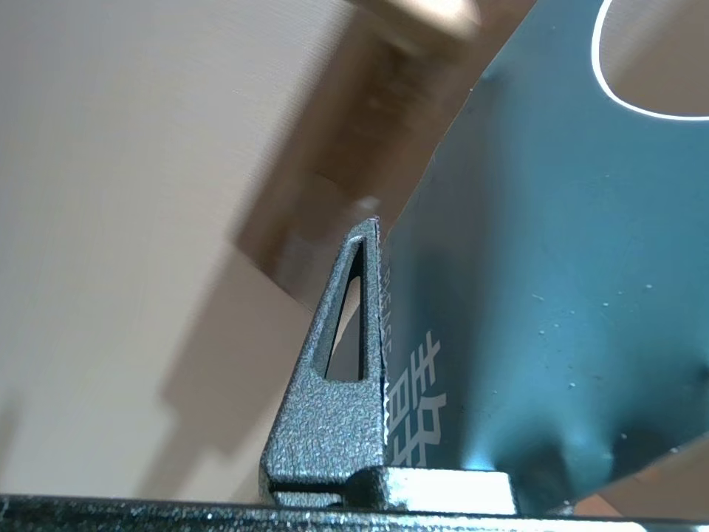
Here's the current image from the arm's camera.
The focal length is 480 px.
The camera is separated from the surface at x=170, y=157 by 28.0 centimeters.
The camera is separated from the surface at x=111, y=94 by 28.3 centimeters.
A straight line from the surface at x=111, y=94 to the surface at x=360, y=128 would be 17.3 centimeters long.
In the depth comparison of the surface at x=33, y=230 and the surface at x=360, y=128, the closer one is the surface at x=360, y=128.
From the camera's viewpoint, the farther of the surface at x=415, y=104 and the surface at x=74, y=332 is the surface at x=74, y=332.
